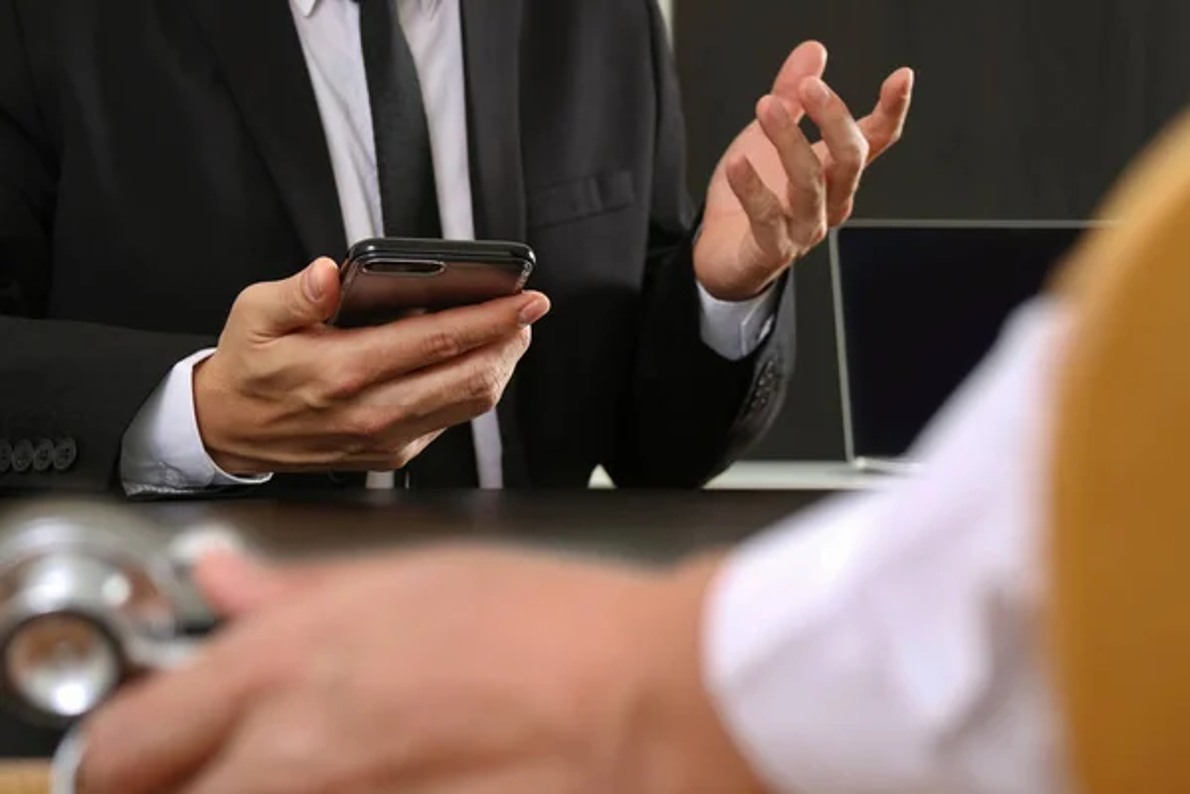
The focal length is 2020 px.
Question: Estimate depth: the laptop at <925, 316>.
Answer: 62.0 inches

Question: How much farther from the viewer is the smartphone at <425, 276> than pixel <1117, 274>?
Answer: 17.8 inches

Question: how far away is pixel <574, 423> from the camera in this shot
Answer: 50.1 inches

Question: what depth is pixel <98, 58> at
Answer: 47.2 inches

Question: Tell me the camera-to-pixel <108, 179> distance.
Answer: 46.5 inches

